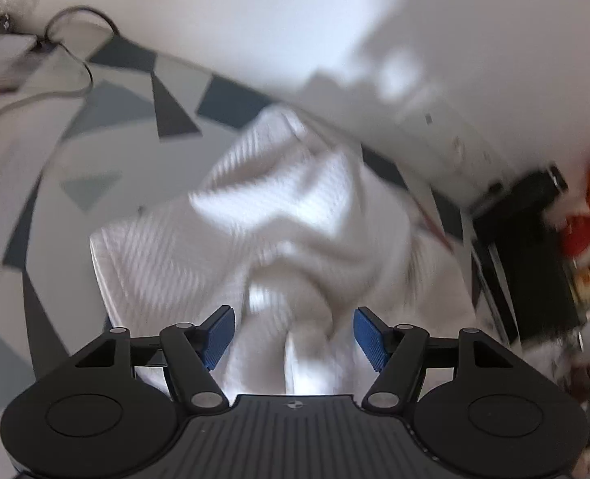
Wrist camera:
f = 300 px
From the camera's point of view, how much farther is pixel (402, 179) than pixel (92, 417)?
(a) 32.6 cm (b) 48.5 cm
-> (b)
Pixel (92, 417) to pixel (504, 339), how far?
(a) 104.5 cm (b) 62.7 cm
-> (b)
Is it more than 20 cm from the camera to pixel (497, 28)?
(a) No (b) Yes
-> (b)
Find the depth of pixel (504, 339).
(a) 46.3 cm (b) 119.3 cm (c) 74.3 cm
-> (a)
